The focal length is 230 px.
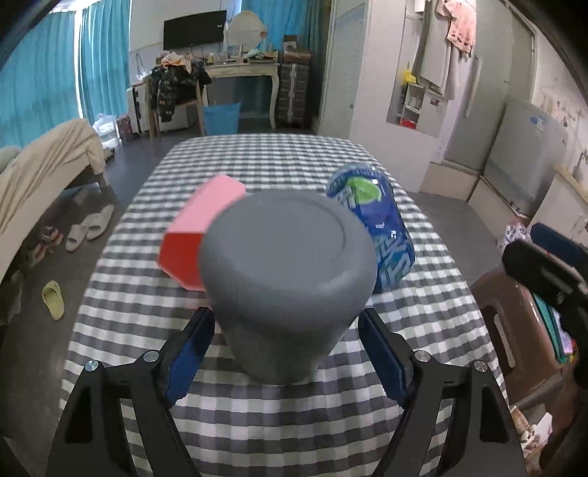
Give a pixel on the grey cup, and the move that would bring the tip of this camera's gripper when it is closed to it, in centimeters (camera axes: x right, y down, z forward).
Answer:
(287,272), offset (0.1, -2.8, -5.8)

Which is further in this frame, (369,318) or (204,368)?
(204,368)

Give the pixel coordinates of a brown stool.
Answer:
[515,330]

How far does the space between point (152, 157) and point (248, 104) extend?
128.3 centimetres

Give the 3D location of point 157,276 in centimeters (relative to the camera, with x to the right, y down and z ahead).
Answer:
(-11.4, 2.2, 17.8)

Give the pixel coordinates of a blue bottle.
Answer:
(375, 231)

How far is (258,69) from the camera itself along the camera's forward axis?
1606 mm

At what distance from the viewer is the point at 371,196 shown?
0.167 meters

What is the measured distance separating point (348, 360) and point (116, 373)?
13.9cm

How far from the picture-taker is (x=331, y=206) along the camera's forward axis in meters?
0.094

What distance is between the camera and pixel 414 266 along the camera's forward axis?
7.96 inches

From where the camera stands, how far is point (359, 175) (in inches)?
7.36

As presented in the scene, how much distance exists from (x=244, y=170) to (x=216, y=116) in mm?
1691

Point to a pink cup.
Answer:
[200, 228]

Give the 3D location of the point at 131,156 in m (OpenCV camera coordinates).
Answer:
(-1.436, -0.891, 1.608)

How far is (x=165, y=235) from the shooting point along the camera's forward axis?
0.131 m

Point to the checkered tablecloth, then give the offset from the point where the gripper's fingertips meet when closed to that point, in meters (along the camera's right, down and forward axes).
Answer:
[279,422], offset (-0.003, 0.070, -0.020)

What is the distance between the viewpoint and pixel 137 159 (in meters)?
1.537

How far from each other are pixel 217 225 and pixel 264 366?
2.77 inches

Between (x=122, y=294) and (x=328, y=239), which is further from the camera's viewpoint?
(x=122, y=294)

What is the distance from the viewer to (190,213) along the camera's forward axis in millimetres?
146
